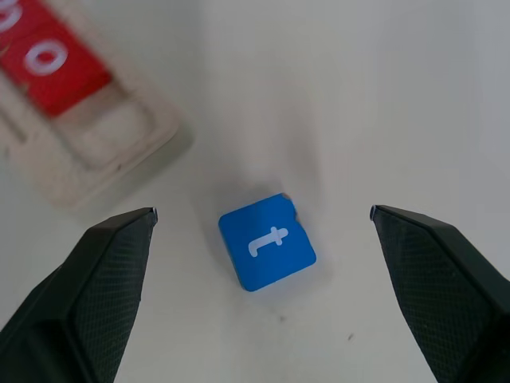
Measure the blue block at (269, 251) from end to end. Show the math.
Real size ≈ 3.3 cm
Edges: (249, 205), (282, 278)
Size in the image = √((282 − 249)² + (278 − 205)²) = 80 px
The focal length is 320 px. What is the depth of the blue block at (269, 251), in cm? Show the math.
Distance from the camera = focal length × real size / size in the image = 320 × 3.3 / 80 = 13.2 cm
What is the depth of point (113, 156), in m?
0.131
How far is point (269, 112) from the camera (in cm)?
15.4
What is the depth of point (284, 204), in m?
0.136
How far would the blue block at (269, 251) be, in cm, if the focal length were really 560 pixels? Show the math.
Distance from the camera = focal length × real size / size in the image = 560 × 3.3 / 80 = 23.1 cm
